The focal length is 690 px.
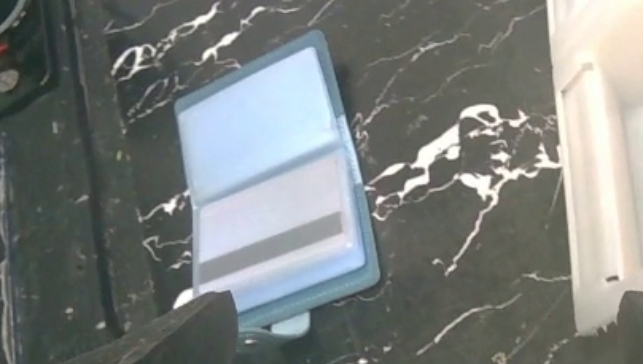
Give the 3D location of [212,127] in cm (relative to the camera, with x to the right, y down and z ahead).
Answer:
(-6.0, -3.0, 41.3)

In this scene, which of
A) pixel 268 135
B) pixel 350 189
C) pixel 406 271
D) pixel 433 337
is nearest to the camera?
pixel 433 337

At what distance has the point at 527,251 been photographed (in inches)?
11.81

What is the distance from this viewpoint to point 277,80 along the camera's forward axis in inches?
15.70

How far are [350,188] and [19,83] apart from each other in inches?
12.56

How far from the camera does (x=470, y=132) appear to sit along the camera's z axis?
34.4 cm

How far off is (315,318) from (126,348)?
9.20 inches

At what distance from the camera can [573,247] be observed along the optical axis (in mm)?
256

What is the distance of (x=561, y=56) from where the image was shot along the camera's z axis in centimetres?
29.0

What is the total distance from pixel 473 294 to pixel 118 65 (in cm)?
32.3

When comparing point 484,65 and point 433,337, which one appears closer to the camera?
point 433,337

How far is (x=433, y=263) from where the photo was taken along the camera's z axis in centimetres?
32.2

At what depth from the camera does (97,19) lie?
0.553 metres

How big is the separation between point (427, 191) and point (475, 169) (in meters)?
0.026

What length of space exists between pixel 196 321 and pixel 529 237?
8.22 inches

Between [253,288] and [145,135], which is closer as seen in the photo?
[253,288]

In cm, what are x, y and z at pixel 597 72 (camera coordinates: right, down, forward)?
(11.3, -4.5, 27.2)

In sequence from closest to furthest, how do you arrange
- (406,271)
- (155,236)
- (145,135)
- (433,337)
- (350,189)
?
(433,337) < (406,271) < (350,189) < (155,236) < (145,135)

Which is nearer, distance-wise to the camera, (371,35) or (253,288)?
(253,288)

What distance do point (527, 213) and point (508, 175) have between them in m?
0.023

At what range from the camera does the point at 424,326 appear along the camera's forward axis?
0.310 metres

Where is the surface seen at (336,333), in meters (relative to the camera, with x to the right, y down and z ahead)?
(0.008, 0.073, 0.332)

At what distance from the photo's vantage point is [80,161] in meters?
0.491
